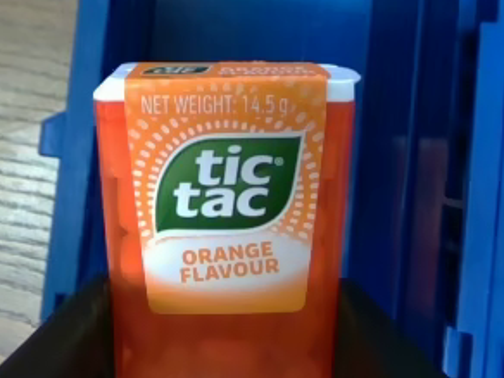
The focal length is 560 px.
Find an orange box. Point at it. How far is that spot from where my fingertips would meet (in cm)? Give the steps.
Where the fingertips would meet: at (213, 314), depth: about 9.6 cm
Orange box: at (226, 132), depth: about 8.0 cm
Forward = object depth - fingertip depth = 8.0 - 9.6 = -1.6 cm
Right of the fingertips: about 0.2 cm
Down from the fingertips: about -3.2 cm
Distance = sqrt(forward^2 + right^2 + down^2) = sqrt((-1.6)^2 + 0.2^2 + (-3.2)^2) = 3.6 cm
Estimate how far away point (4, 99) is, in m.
0.202
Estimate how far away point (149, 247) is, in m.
0.084
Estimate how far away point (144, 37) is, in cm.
18.1
